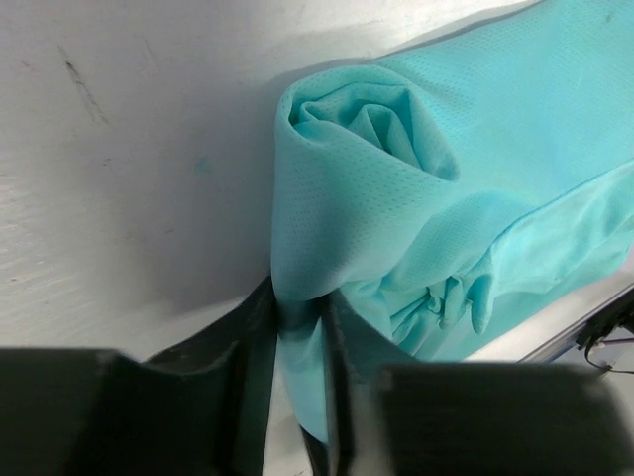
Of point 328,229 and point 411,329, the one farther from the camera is point 411,329.
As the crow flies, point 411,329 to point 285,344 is 9.3 centimetres.
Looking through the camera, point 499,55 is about 13.4 centimetres away.
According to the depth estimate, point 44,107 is 8.3 centimetres from the camera.
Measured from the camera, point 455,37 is 12.6 centimetres away.
